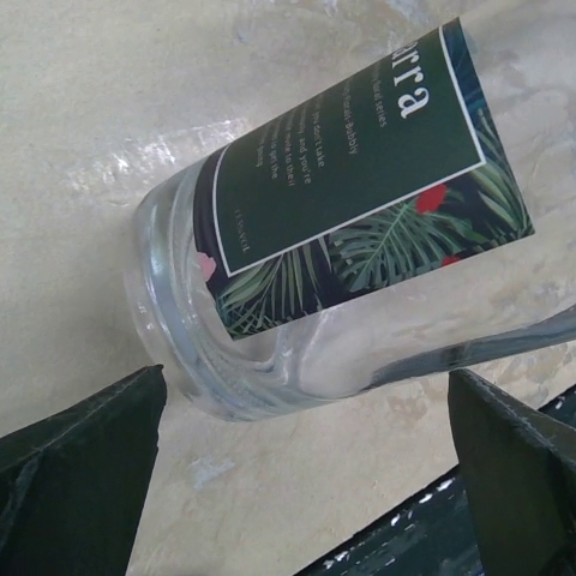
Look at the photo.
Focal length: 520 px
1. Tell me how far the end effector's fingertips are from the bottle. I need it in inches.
About 3 inches.
